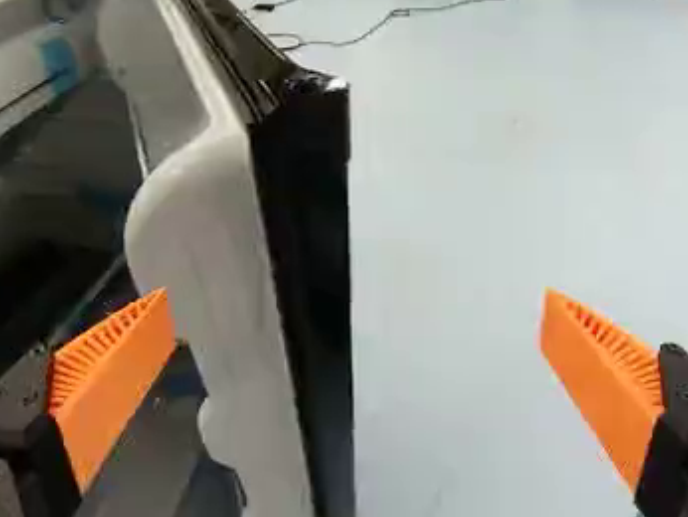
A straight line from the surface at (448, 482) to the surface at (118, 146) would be 0.75 metres long.
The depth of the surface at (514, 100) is 1.85 metres.
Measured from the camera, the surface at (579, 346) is 0.16 metres away.
